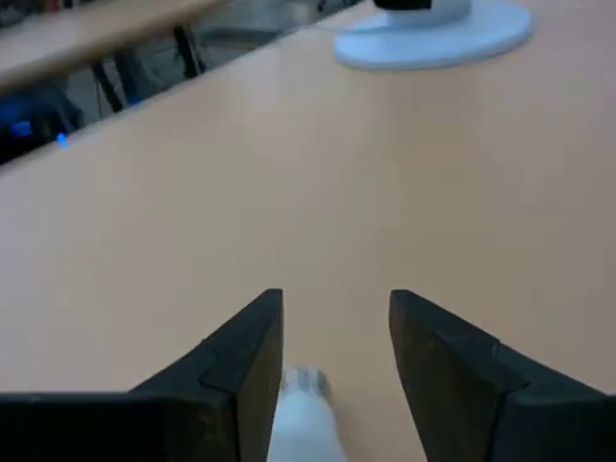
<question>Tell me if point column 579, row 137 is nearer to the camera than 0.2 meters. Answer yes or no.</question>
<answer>no</answer>
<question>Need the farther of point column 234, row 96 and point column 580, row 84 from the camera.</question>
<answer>The farther one is point column 234, row 96.</answer>
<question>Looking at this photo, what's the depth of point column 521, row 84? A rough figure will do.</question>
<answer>It's roughly 0.47 meters from the lens.</answer>
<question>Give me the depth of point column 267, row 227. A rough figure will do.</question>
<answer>I'd say 0.33 meters.</answer>
